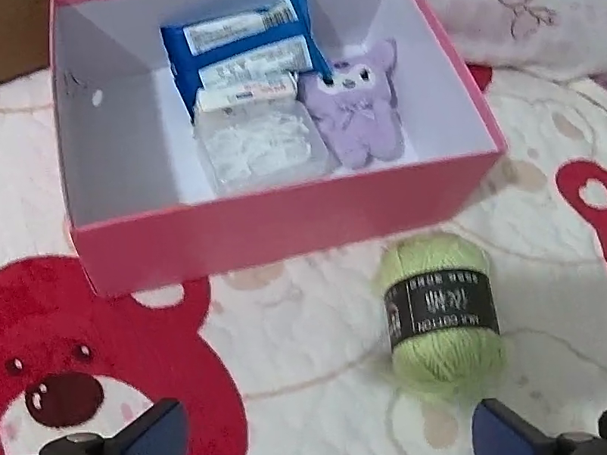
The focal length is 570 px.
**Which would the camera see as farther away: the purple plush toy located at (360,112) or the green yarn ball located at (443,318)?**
purple plush toy

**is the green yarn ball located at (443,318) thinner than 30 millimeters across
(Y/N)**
N

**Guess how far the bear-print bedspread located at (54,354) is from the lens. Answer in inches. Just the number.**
13.1

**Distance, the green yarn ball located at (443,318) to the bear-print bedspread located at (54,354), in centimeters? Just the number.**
24.5

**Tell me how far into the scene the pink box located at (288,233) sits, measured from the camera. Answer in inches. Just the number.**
13.7

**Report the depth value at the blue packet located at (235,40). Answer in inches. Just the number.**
15.2

